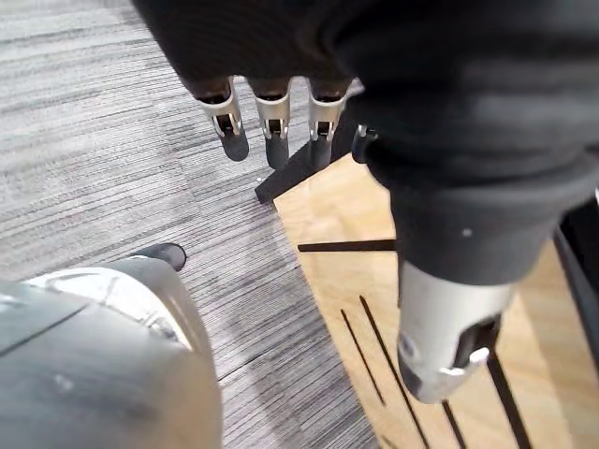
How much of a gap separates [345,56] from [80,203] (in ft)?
2.700

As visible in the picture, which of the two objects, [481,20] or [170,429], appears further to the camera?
[170,429]

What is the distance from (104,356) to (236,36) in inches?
8.06

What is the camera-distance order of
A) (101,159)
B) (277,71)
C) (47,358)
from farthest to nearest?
1. (101,159)
2. (47,358)
3. (277,71)

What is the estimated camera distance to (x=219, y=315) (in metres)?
0.853

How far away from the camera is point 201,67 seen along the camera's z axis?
0.087 m

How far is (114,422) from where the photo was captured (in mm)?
149

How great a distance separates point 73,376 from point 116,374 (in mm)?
22

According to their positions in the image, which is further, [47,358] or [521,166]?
[47,358]

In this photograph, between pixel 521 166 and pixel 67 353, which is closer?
pixel 521 166

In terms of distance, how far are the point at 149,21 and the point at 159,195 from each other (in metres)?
0.807

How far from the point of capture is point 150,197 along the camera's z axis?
77.0 centimetres

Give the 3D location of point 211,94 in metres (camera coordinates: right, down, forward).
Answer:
(-0.044, -0.063, 0.130)

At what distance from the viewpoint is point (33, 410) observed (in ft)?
0.427

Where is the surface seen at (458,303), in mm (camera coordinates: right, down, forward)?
(37, 17, 70)

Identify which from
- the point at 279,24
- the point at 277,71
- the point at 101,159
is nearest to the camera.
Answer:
the point at 279,24

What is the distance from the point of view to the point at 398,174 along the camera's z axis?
64 mm

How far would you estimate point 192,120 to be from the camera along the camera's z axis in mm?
869

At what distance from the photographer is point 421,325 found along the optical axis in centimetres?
8.1

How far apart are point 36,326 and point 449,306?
0.240m

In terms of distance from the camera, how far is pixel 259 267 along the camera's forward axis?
3.102ft

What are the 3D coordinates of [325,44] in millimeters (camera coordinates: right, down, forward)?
(4, -43, 65)
